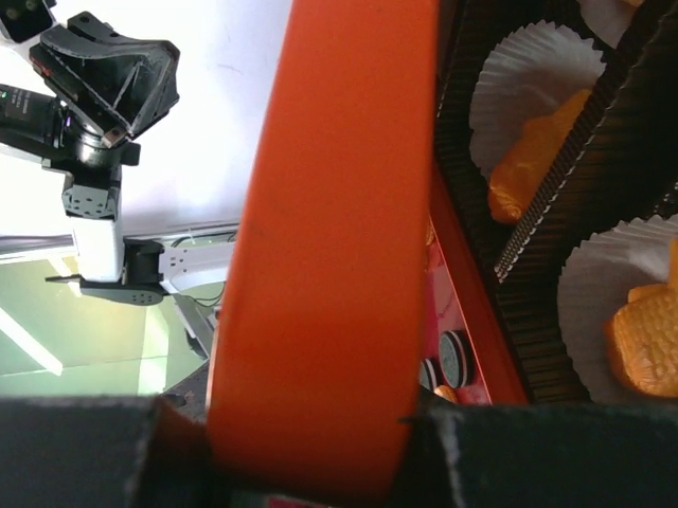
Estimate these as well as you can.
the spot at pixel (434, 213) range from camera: 9.3 inches
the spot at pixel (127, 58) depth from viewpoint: 13.2 inches
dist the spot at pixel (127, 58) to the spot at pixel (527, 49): 11.0 inches
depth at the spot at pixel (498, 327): 7.8 inches
